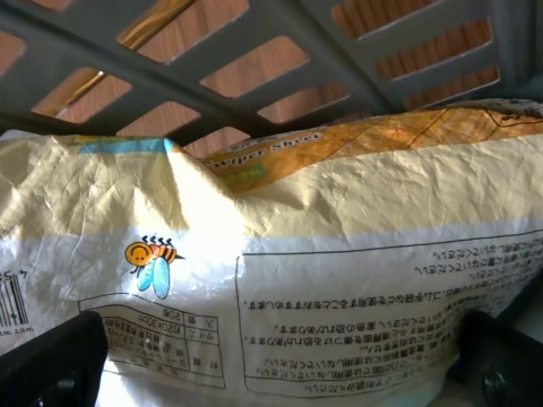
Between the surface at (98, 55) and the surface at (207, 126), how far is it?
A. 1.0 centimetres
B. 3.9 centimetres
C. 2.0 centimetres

B

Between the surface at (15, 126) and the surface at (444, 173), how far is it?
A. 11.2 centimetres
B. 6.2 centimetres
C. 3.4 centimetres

A

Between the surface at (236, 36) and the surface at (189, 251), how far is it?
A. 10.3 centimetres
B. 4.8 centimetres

B

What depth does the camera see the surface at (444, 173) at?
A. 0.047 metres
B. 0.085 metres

B

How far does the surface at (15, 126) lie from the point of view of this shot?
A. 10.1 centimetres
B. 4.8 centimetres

A

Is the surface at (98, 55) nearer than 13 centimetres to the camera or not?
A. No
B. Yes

B

